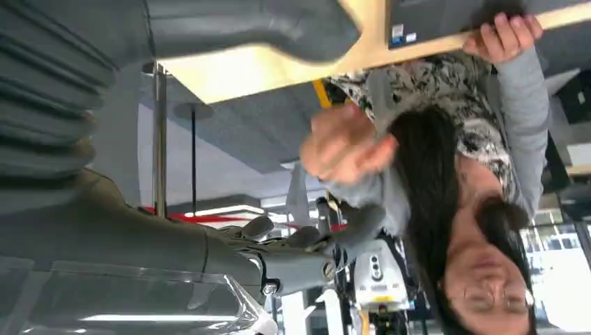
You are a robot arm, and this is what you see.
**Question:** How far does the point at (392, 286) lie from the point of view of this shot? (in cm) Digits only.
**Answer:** 159.2

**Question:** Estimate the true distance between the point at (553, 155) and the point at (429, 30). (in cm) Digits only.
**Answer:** 63.6

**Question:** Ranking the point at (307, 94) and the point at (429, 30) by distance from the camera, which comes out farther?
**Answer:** point at (307, 94)

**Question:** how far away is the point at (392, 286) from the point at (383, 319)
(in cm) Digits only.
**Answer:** 23.2

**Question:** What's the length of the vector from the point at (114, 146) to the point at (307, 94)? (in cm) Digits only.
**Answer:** 131.9

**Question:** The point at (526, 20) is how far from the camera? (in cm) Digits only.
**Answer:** 45.9

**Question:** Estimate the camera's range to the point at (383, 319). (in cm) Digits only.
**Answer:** 166.9

